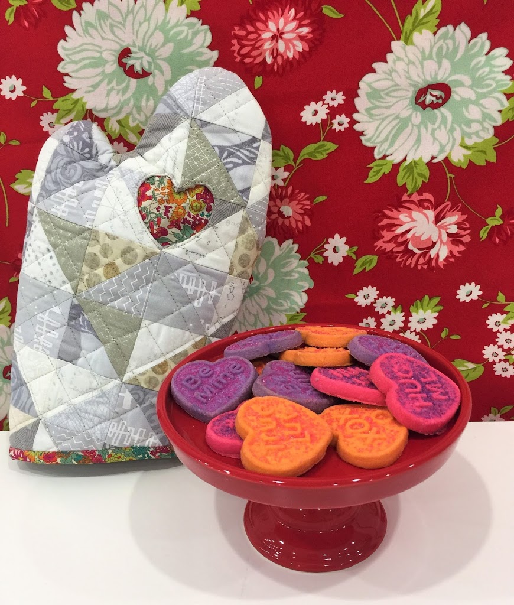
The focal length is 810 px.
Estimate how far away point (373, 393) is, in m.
0.54
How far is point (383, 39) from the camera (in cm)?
64.2
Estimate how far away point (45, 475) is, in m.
0.68
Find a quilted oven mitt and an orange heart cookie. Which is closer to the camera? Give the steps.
Quilted oven mitt: at (127, 273), depth ~ 63.0 cm
Orange heart cookie: at (280, 436), depth ~ 51.3 cm
Depths: 51.3 < 63.0
Answer: orange heart cookie
